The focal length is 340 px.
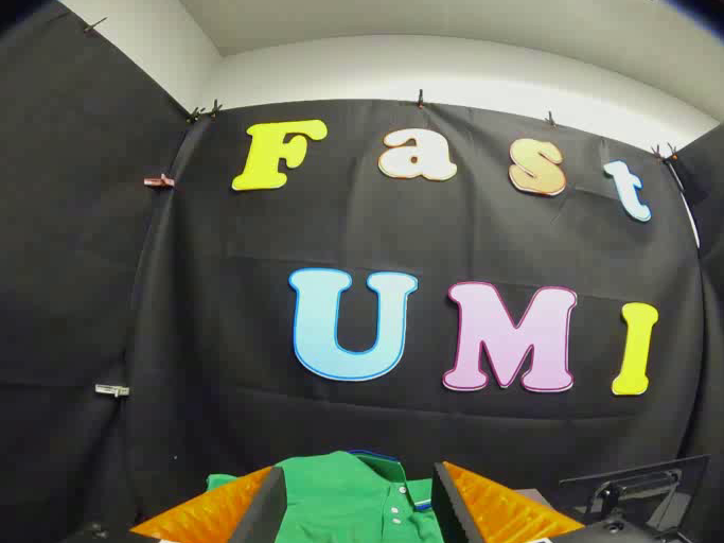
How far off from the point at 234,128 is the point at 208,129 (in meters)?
0.136

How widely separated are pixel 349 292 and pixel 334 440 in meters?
0.453

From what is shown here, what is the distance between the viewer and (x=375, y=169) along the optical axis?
102.2 centimetres

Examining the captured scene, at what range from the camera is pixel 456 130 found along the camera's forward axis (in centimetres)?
104.9

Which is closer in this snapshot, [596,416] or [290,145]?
[596,416]

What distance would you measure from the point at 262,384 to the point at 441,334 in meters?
0.501

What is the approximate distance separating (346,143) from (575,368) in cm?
105.0

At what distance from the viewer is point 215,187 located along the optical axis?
107.1 cm

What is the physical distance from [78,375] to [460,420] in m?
1.035

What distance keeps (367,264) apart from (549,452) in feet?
2.593

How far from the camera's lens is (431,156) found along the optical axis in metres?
1.019

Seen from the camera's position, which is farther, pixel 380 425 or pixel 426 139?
pixel 426 139

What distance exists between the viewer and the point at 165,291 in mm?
947

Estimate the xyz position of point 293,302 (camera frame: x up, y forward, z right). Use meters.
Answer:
(-0.094, 0.908, -0.186)

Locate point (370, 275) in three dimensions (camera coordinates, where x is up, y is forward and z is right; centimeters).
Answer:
(-1.1, 91.1, 2.2)

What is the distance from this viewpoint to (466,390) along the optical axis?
2.577ft

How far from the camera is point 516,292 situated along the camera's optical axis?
33.70 inches

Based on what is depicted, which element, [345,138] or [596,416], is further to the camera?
[345,138]

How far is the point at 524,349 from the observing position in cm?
80.3

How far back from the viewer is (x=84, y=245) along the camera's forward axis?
2.333ft

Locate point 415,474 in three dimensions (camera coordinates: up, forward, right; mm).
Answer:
(-591, 720, 138)
